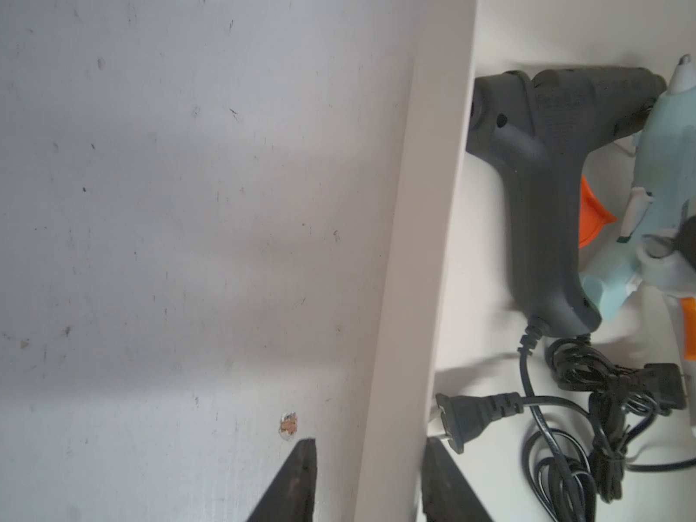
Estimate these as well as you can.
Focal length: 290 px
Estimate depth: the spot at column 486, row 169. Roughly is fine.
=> 0.18 m
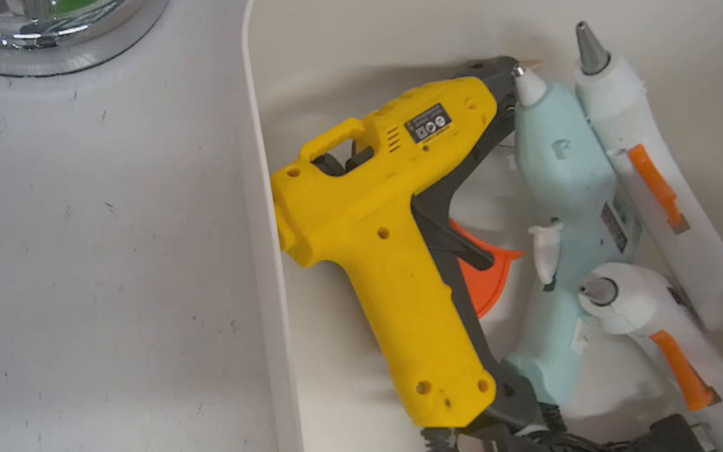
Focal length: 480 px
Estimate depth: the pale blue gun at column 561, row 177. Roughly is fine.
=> 0.25 m
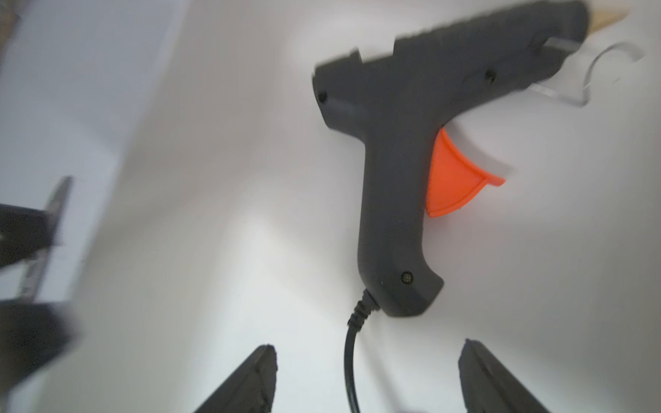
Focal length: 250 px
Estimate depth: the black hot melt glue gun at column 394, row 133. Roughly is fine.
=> 0.12 m
